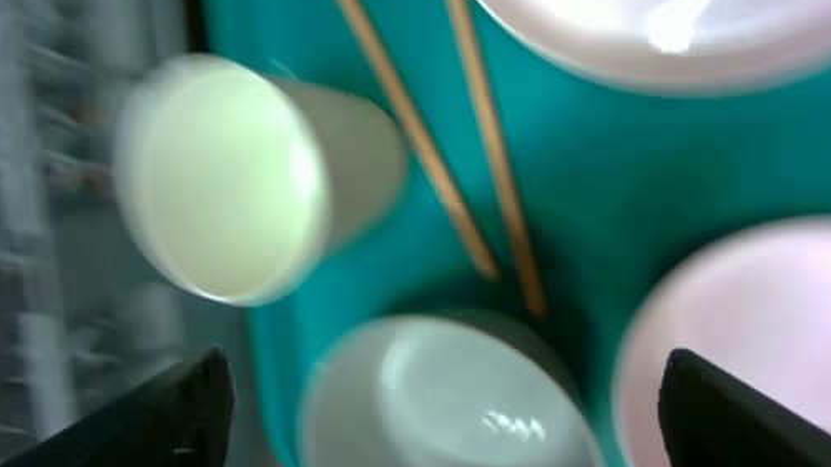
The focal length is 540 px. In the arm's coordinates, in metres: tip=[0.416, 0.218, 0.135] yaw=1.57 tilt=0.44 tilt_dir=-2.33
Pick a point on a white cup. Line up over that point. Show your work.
White cup: pixel (236, 208)
Where the gripper would land: (552, 226)
Error right in the picture: about -0.105 m
Error up in the picture: about 0.011 m
Picture right, in the arm's axes = (cos(yaw), sin(yaw)) = (cos(1.57), sin(1.57)) = (0.001, 1.000)
Picture up, in the arm's axes = (-sin(yaw), cos(yaw)) = (-1.000, 0.001)
Move = error right * picture right + error up * picture up = -0.105 * (0.001, 1.000) + 0.011 * (-1.000, 0.001) = (-0.011, -0.105) m
Goal = tip + move = (0.416, 0.218) + (-0.011, -0.105) = (0.405, 0.113) m
Length of the move = sqrt((-0.011)^2 + (-0.105)^2) = 0.106 m
Lined up before the move (within 0.02 m)? 0.106 >= 0.02, so no
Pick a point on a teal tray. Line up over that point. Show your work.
Teal tray: pixel (653, 173)
Where the gripper would land: (552, 226)
Error right in the picture: about 0.037 m
Error up in the picture: about 0.024 m
Picture right, in the arm's axes = (cos(yaw), sin(yaw)) = (cos(1.57), sin(1.57)) = (0.001, 1.000)
Picture up, in the arm's axes = (-sin(yaw), cos(yaw)) = (-1.000, 0.001)
Move = error right * picture right + error up * picture up = 0.037 * (0.001, 1.000) + 0.024 * (-1.000, 0.001) = (-0.024, 0.037) m
Goal = tip + move = (0.416, 0.218) + (-0.024, 0.037) = (0.392, 0.255) m
Length of the move = sqrt((-0.024)^2 + 0.037^2) = 0.044 m
Lined up before the move (within 0.02 m)? 0.044 >= 0.02, so no
